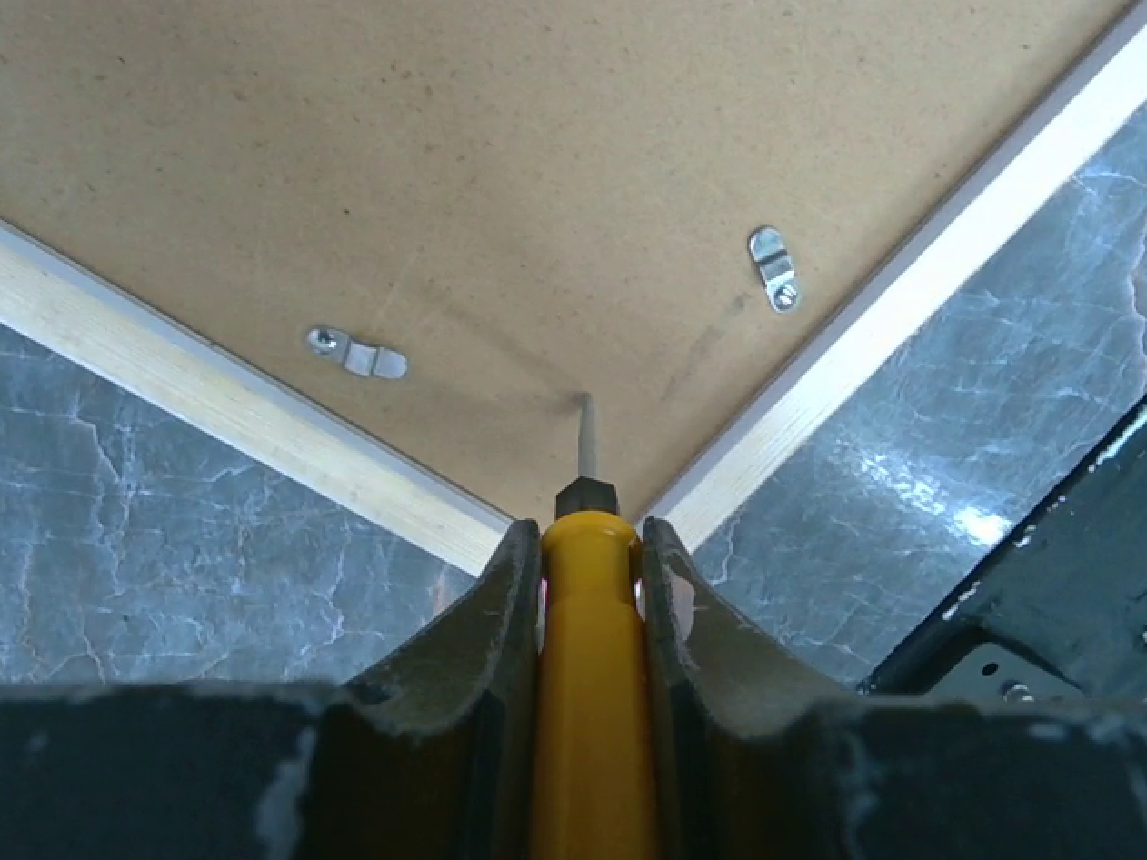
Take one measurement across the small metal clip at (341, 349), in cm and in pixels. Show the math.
Physical size: about 2.3 cm
Opposite edges: (308, 337), (403, 373)
Size in the image = sqrt((403 - 308)^2 + (373 - 337)^2) = 102 px
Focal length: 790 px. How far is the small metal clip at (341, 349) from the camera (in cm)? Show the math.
Depth = focal length * physical size / size in the image = 790 * 2.3 / 102 = 17.8 cm
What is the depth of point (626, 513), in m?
0.220
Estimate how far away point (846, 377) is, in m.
0.199
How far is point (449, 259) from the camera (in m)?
0.177
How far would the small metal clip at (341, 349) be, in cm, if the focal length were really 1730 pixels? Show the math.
Depth = focal length * physical size / size in the image = 1730 * 2.3 / 102 = 39.0 cm
